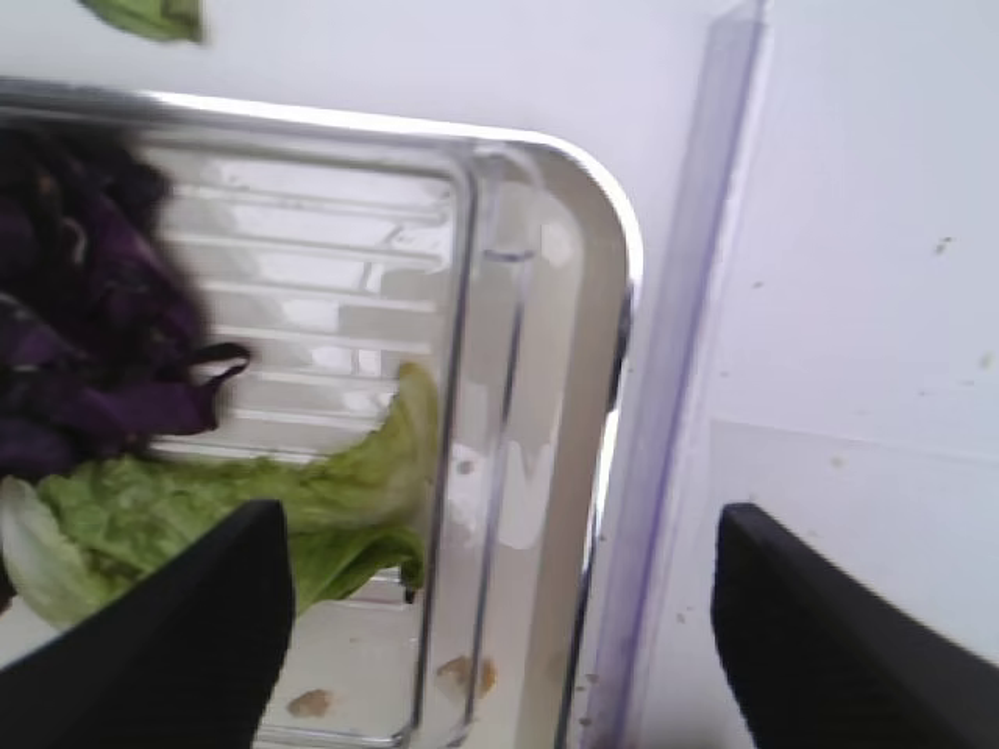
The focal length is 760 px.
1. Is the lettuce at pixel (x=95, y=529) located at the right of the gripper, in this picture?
No.
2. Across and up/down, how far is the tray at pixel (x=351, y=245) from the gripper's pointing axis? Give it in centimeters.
Left: 3.9 centimeters, up: 2.7 centimeters.
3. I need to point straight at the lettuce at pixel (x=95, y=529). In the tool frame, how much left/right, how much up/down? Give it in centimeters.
Left: 10.1 centimeters, down: 3.8 centimeters.
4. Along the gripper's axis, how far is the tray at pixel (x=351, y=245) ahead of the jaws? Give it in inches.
Approximately 3.7 inches.
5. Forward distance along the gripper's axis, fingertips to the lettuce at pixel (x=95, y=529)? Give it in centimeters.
Approximately 6.4 centimeters.
